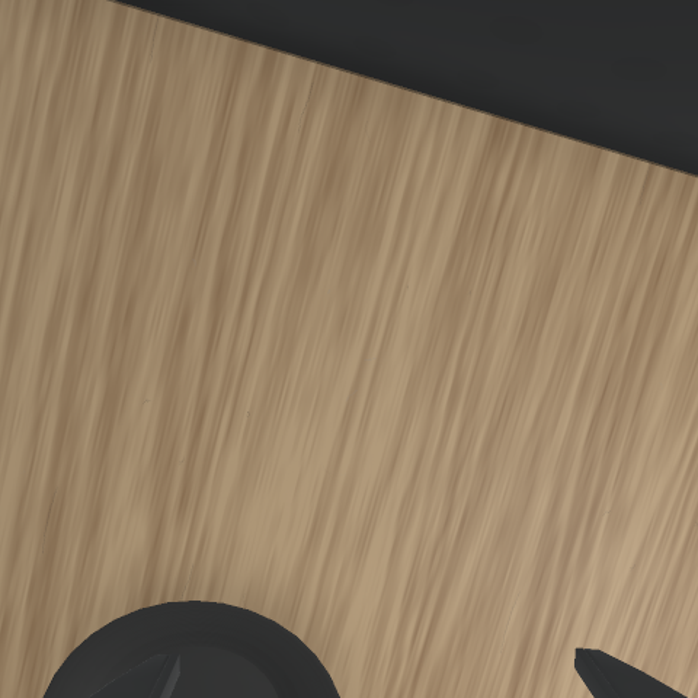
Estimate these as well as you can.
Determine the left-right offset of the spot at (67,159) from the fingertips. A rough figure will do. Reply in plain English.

The left/right gap between the gripper fingers and the spot at (67,159) measures 0.15 m to the left.

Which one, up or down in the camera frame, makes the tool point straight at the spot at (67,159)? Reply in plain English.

Aiming the end effector at the spot at (67,159) requires, in the camera image, a move up.

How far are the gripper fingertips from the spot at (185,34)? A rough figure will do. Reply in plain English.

Right now, the spot at (185,34) is 0.31 m from the gripper tips.

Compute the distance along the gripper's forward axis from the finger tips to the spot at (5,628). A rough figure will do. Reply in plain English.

Along the tool axis, the spot at (5,628) sits beyond the tool tip by 0.20 m.

